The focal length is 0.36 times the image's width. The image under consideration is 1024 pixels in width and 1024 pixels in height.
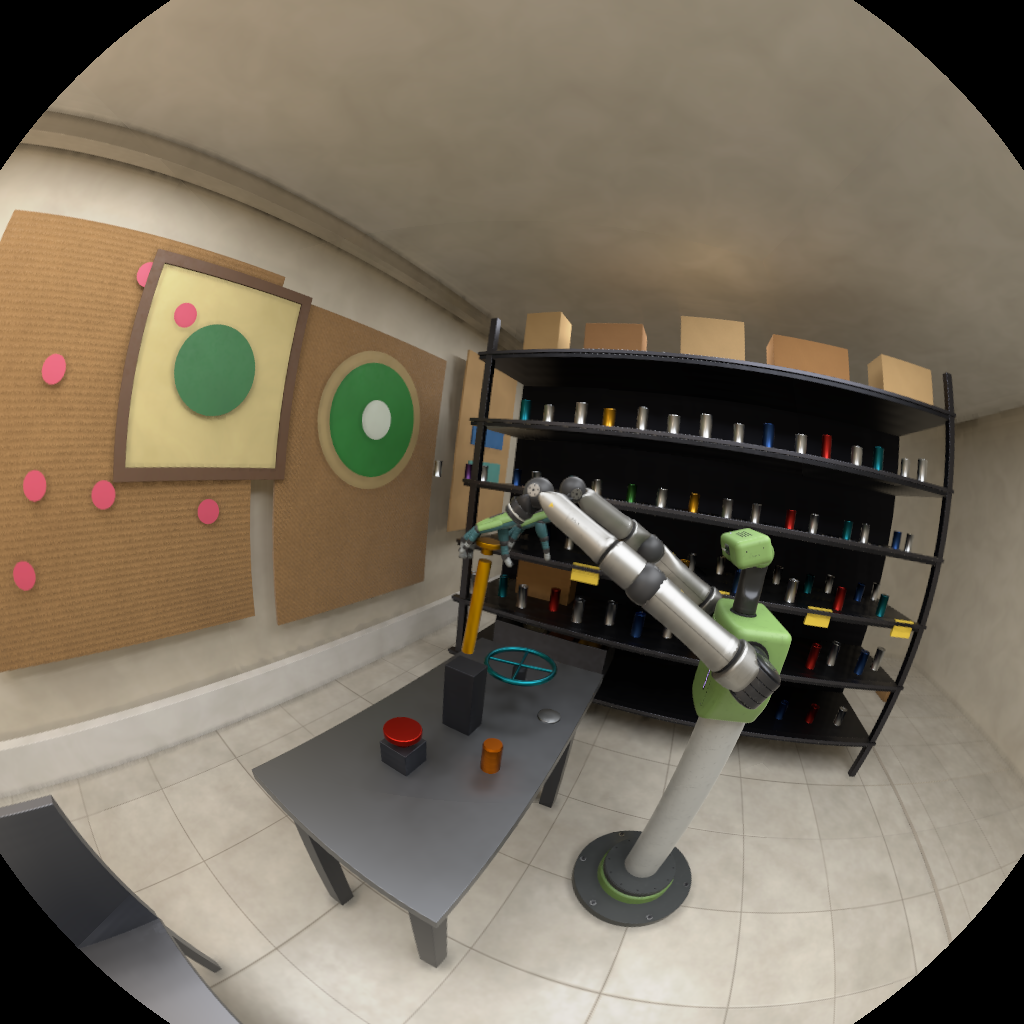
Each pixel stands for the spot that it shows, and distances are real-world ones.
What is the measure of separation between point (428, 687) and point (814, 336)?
3.60m

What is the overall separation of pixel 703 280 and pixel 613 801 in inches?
127.21

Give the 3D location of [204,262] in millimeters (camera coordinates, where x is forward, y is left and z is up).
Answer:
(1001, 1410, 1144)

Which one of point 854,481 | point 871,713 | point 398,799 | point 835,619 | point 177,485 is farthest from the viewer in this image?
point 871,713

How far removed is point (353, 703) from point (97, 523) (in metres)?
1.87

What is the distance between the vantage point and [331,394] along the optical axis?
75.72 inches

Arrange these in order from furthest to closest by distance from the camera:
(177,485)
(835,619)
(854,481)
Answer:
(854,481) → (835,619) → (177,485)

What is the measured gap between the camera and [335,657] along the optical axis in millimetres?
2299

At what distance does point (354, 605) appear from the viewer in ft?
8.48

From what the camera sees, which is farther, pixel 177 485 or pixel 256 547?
pixel 256 547

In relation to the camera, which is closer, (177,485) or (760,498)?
(177,485)

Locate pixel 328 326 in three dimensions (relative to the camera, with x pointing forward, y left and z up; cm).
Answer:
(178.7, 106.6, 107.7)

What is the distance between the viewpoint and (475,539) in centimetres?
95.8

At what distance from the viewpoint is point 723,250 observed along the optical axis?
60.80 inches

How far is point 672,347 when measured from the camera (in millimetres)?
3325

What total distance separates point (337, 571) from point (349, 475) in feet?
2.04

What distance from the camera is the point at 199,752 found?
1192 millimetres

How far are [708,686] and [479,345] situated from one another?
11.669ft

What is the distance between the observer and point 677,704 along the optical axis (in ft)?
6.63

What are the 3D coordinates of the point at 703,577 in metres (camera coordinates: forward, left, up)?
(2.147, -1.233, -0.422)

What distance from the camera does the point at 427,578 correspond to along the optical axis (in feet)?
11.12

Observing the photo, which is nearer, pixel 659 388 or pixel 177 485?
pixel 177 485

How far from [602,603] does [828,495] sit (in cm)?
192.0
